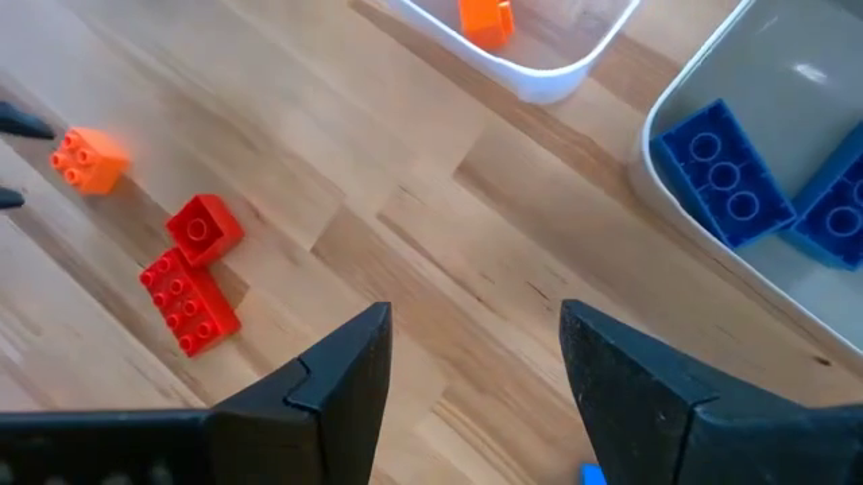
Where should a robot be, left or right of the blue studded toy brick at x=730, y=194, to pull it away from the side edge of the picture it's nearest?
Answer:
Left
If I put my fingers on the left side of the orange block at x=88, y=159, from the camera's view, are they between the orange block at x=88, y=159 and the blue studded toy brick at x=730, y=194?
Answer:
No
